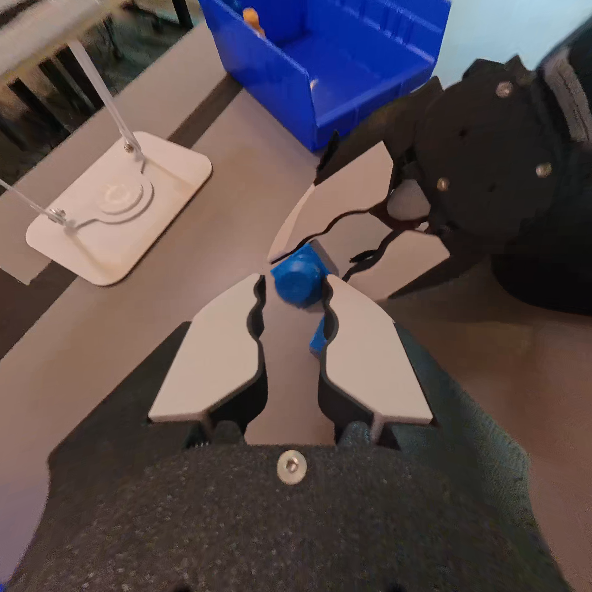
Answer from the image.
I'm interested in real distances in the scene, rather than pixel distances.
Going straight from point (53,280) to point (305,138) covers 0.371 metres.
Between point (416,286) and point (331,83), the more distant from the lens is point (331,83).
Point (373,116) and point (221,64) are 0.487 metres apart.
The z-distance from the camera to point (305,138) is 0.345 metres.
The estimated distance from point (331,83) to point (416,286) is 0.435 metres.
